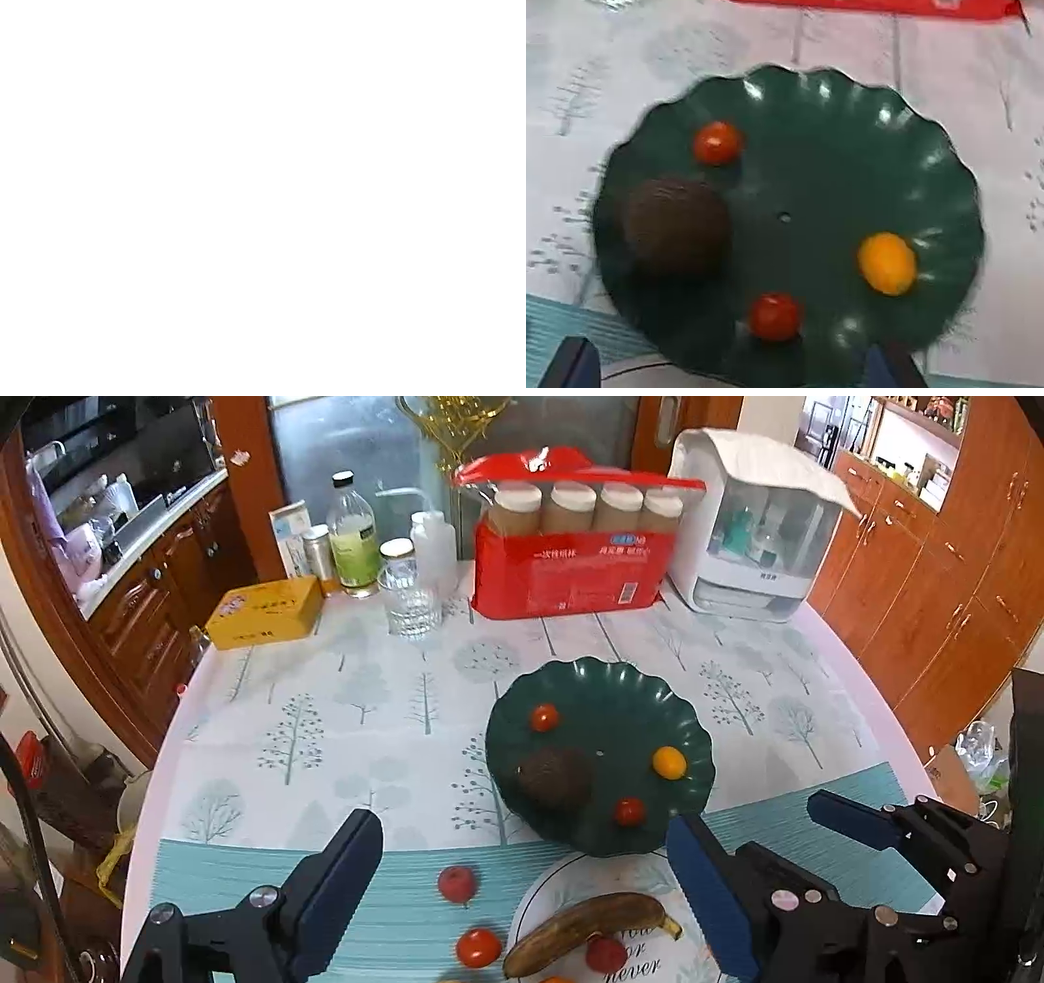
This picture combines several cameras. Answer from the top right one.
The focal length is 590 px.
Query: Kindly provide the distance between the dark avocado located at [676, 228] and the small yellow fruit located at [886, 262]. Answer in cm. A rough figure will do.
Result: approx 12 cm
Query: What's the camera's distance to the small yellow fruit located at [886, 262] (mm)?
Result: 323 mm, roughly.
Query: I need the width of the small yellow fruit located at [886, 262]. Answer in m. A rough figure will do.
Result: That'd be about 0.03 m.
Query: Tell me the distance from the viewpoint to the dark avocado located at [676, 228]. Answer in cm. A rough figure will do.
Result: 31 cm from the camera.
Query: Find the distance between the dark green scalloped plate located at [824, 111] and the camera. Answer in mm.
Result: Its depth is about 418 mm.
